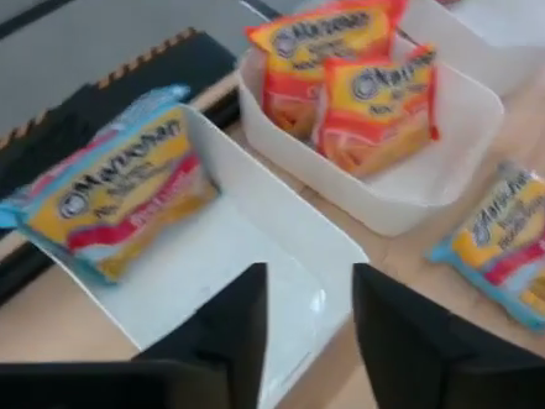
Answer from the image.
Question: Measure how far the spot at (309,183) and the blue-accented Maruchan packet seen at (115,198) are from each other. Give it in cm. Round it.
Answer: Looks like 17 centimetres.

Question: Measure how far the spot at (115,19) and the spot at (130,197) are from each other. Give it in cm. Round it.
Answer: Looks like 154 centimetres.

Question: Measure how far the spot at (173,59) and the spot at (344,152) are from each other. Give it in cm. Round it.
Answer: Looks like 131 centimetres.

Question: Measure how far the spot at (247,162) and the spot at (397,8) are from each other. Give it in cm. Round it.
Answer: Looks like 19 centimetres.

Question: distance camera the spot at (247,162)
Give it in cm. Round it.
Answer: 29 centimetres.

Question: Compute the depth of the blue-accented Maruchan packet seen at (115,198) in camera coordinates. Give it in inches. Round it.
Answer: Roughly 10 inches.

